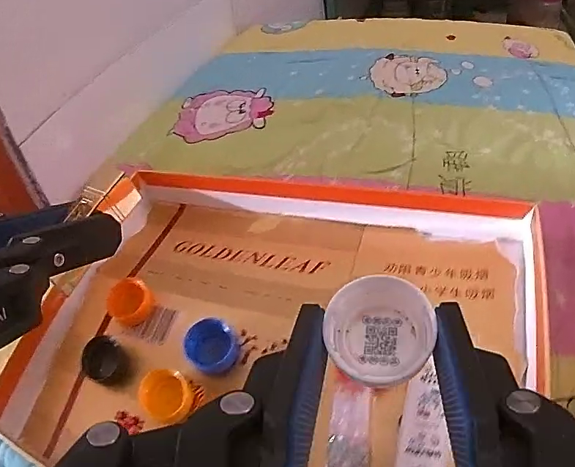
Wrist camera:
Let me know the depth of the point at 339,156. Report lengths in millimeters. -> The point at 339,156 sits about 369 mm away.
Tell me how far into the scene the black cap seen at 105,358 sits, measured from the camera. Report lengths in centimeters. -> Roughly 25.1 cm from the viewpoint.
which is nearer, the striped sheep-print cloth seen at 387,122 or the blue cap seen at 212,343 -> The blue cap, I think.
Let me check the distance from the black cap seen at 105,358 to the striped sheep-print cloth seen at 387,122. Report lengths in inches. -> ~12.0 in
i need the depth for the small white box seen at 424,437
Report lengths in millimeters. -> 188 mm, roughly.
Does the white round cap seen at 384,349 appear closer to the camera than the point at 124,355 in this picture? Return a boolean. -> True
